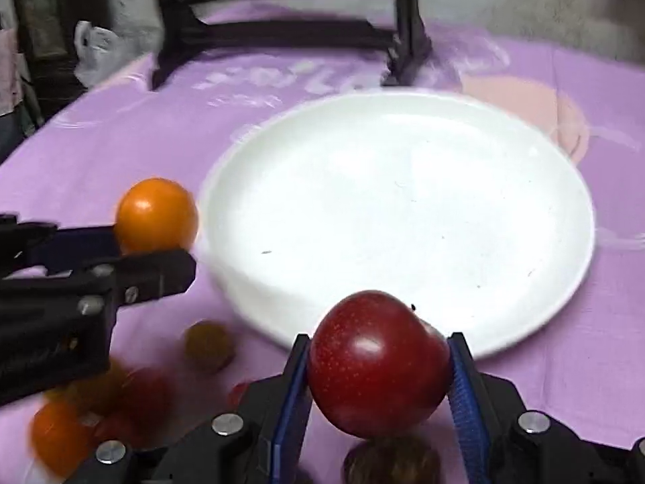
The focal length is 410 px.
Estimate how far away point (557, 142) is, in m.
0.322
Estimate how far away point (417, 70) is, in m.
0.439
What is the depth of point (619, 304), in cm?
21.8
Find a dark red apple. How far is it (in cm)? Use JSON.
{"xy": [379, 364], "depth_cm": 9.4}
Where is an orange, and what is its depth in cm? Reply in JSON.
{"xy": [156, 214], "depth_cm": 14.3}
